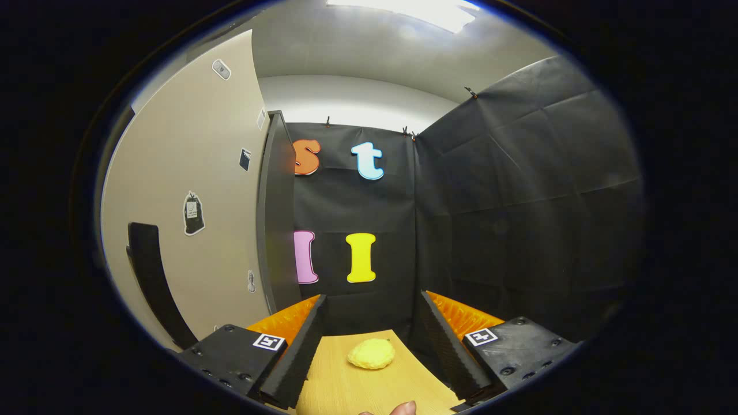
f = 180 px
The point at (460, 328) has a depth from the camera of 7.4 cm.
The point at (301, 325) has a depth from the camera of 8.7 cm.
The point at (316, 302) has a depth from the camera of 12.3 cm.
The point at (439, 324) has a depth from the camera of 8.4 cm.
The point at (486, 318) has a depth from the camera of 7.4 cm.
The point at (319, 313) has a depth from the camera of 11.3 cm.
